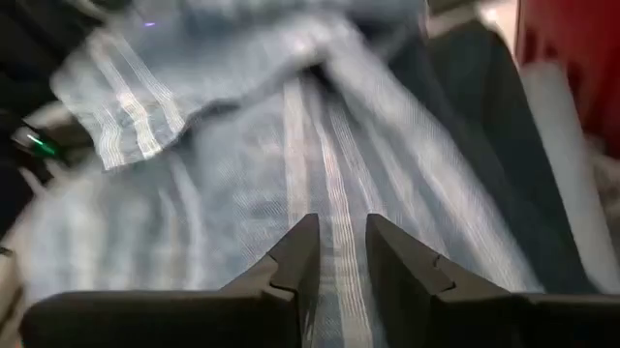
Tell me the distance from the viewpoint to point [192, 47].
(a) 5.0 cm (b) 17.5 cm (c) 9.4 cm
b
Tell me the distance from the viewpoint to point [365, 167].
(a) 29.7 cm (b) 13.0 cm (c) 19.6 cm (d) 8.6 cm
b
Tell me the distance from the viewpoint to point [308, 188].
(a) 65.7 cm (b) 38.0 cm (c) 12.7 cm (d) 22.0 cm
c
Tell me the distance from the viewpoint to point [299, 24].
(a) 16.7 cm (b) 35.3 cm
a
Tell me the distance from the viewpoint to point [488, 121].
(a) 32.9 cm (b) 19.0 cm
b
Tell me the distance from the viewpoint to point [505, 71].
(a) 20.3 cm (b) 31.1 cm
a
